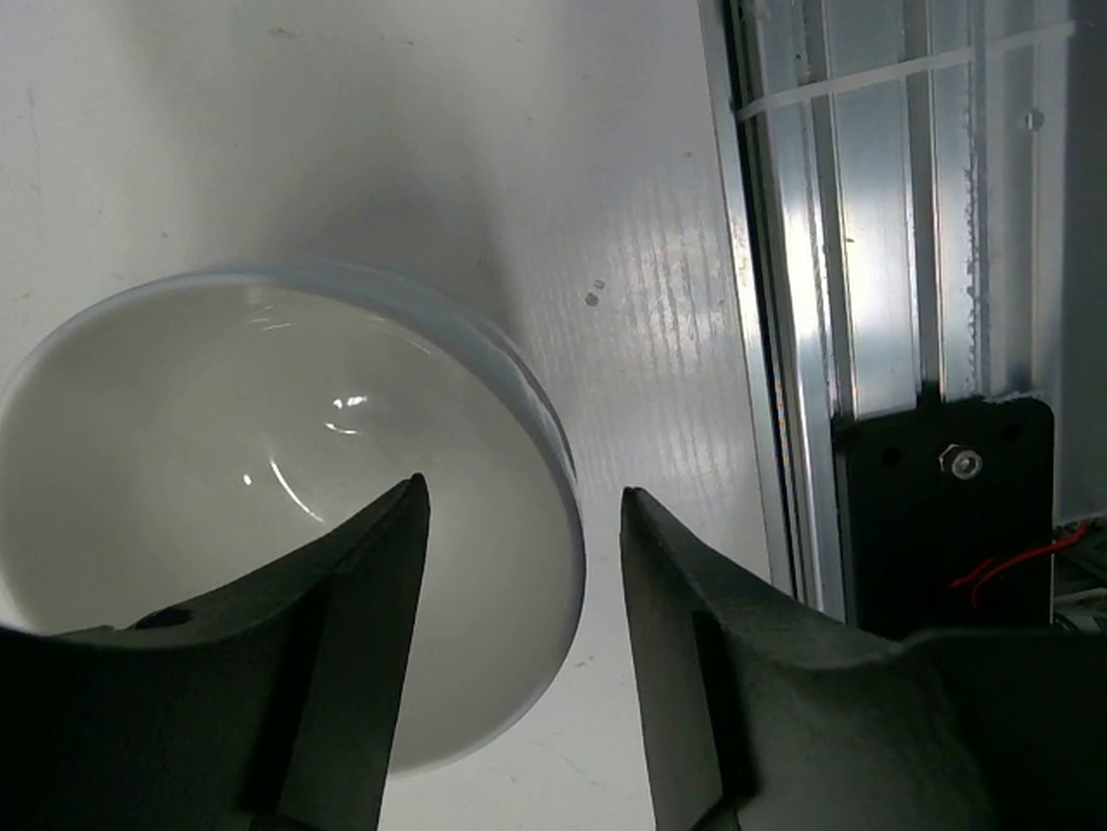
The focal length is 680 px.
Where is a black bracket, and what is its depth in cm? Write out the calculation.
Position in the image: (943, 502)
Edge pixels: (842, 517), (1052, 502)
Size in the image = √((1052 - 842)² + (517 - 502)²) = 211 px
Real size ≈ 7.2 cm
Depth = focal length × real size / size in the image = 680 × 7.2 / 211 = 23.2 cm
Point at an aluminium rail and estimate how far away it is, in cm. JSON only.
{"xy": [865, 260], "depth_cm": 20.8}
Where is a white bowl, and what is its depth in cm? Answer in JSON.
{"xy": [258, 502], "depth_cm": 18.8}
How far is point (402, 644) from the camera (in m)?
0.124
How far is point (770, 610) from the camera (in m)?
0.080
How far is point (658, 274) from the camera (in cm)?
20.8
